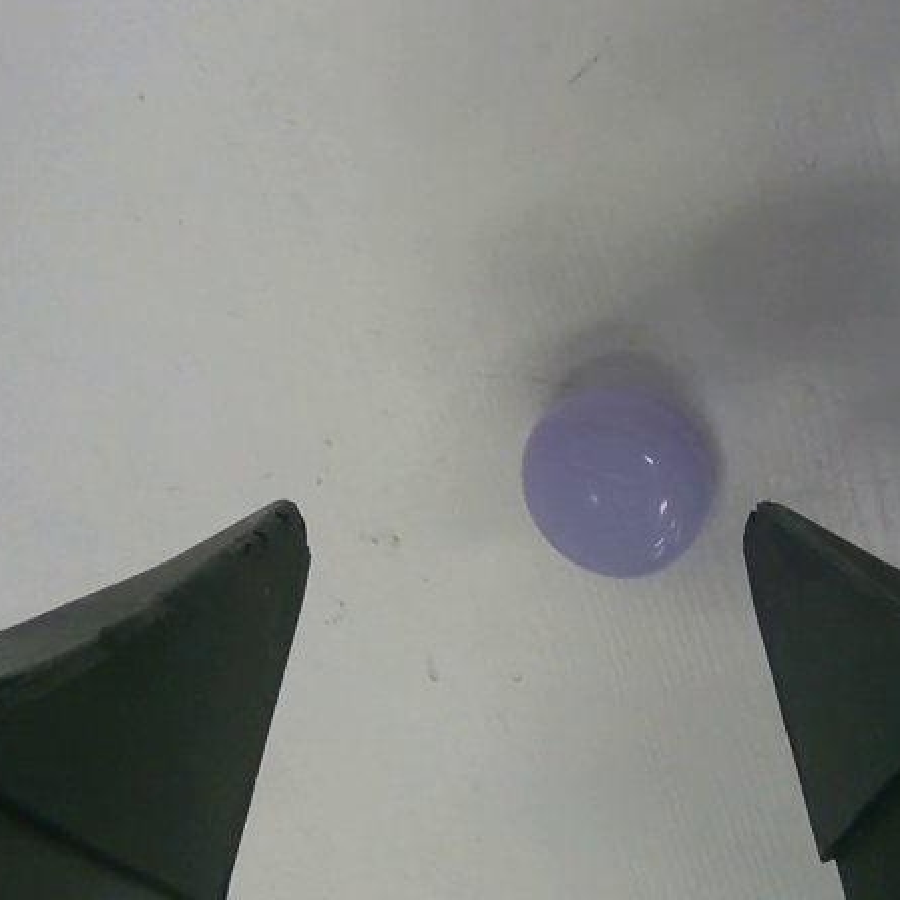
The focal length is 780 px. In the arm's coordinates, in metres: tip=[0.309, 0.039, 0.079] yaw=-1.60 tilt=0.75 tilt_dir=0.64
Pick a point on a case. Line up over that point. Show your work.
Case: pixel (617, 489)
Where the gripper would land: (619, 451)
Offset right in the picture ≈ 0.000 m
Offset up in the picture ≈ -0.010 m
Picture right, in the arm's axes = (cos(yaw), sin(yaw)) = (cos(-1.60), sin(-1.60)) = (-0.029, -1.000)
Picture up, in the arm's axes = (-sin(yaw), cos(yaw)) = (1.000, -0.029)
Move = offset right × picture right + offset up × picture up = 0.000 × (-0.029, -1.000) + (-0.010) × (1.000, -0.029) = (-0.010, 0.000) m
New position = tip + move = (0.309, 0.039) + (-0.010, 0.000) = (0.299, 0.039) m
Distance to move = √((-0.010)² + 0.000²) = 0.010 m
Lined up to begin with (within 0.02 m)? 0.010 < 0.02, so yes
